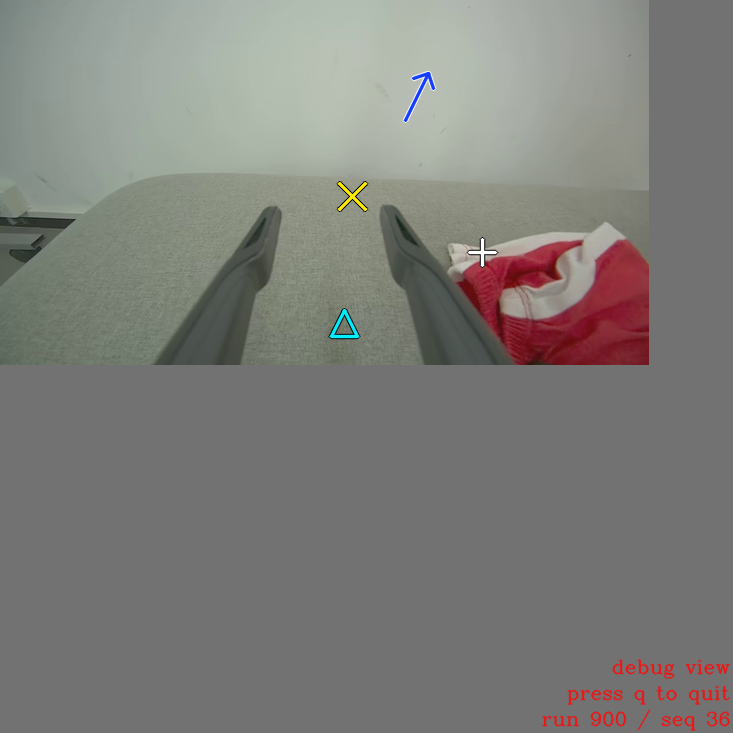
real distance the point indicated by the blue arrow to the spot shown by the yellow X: 36.1 centimeters
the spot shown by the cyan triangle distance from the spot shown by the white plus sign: 13.4 centimeters
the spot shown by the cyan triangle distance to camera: 16.8 centimeters
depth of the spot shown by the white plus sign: 21.1 centimeters
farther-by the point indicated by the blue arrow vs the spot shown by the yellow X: 20.1 centimeters
